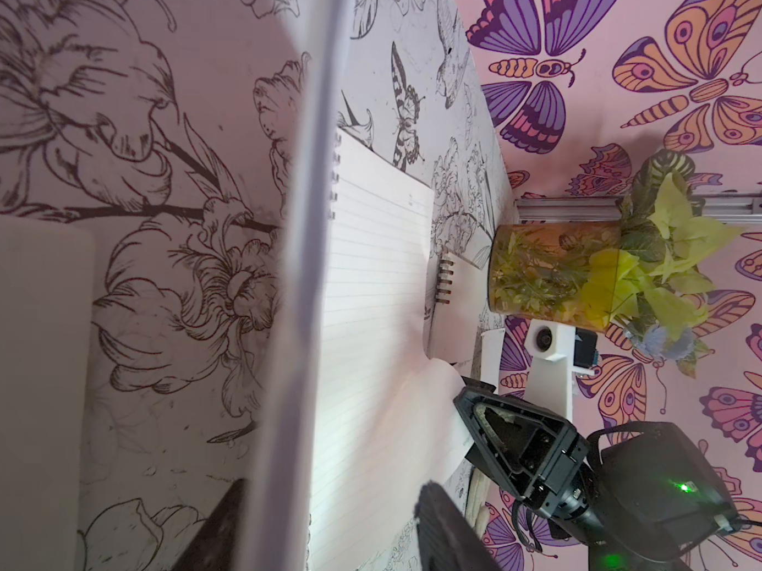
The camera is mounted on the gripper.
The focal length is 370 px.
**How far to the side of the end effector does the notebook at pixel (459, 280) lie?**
Right: 14.4 cm.

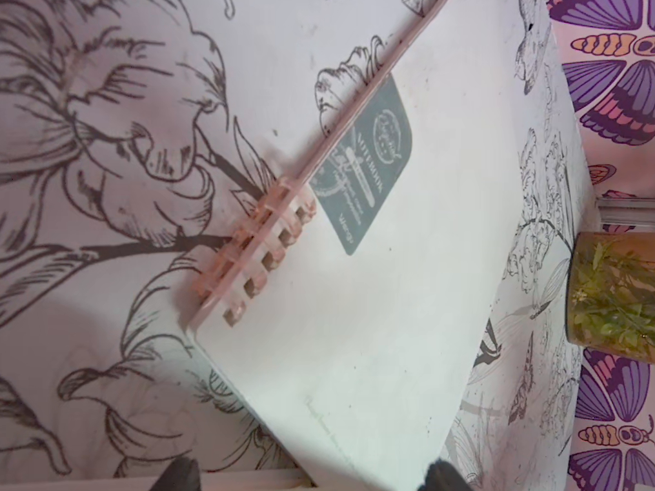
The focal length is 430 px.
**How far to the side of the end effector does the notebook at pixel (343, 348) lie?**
Right: 1.0 cm.

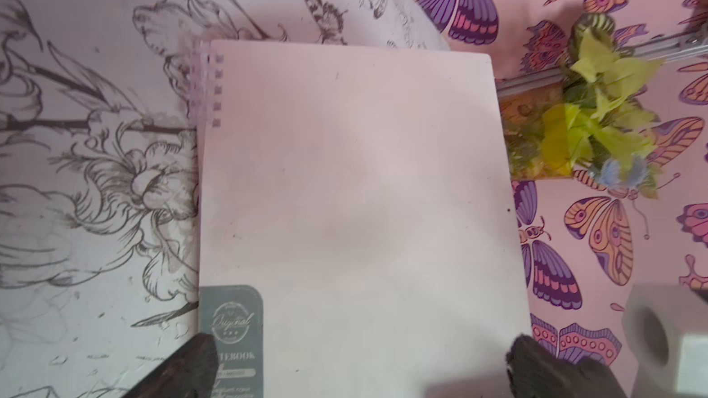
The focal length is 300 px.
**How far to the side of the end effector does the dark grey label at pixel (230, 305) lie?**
Left: 7.3 cm.

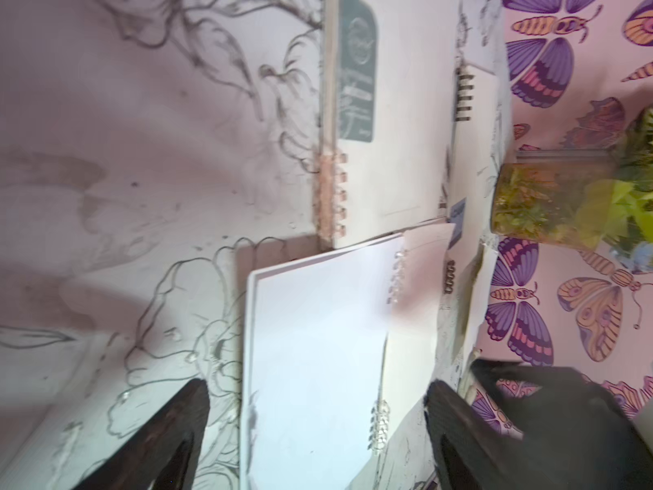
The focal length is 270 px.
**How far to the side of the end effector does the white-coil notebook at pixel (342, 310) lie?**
Right: 1.5 cm.

